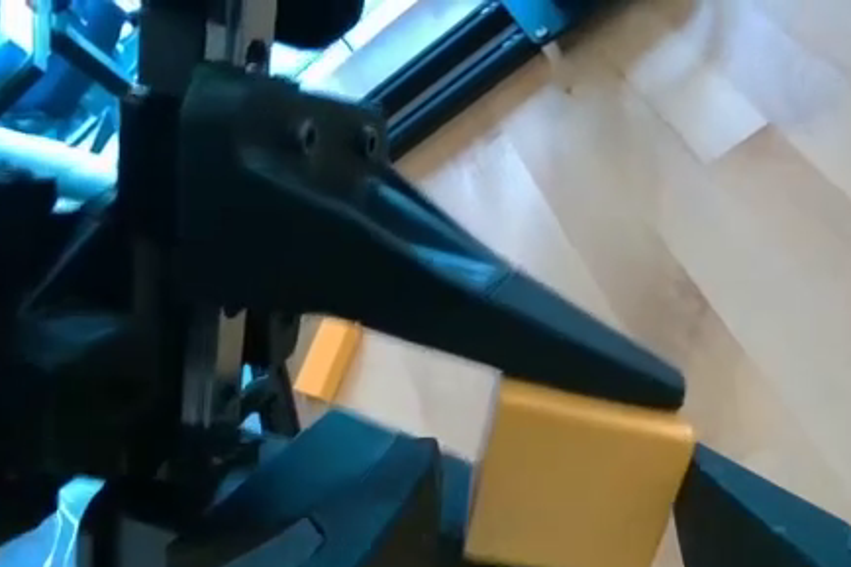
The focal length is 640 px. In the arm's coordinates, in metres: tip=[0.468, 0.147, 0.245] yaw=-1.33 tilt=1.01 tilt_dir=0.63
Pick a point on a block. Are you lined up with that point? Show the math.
Block: pixel (581, 467)
Where the gripper would land, going straight down: (566, 475)
Gap right in the image ≈ 0.001 m
Gap up in the image ≈ 0.002 m
Image right, in the arm's axes = (cos(yaw), sin(yaw)) = (cos(-1.33), sin(-1.33)) = (0.238, -0.971)
Image up, in the arm's axes = (-sin(yaw), cos(yaw)) = (0.971, 0.238)
Move = gap right × image right + gap up × image up = 0.001 × (0.238, -0.971) + 0.002 × (0.971, 0.238) = (0.002, 0.000) m
Goal = tip + move = (0.468, 0.147) + (0.002, 0.000) = (0.470, 0.147) m
Length of the move = √(0.002² + 0.000²) = 0.002 m
Lined up (within 0.02 m)? 0.002 < 0.02, so yes
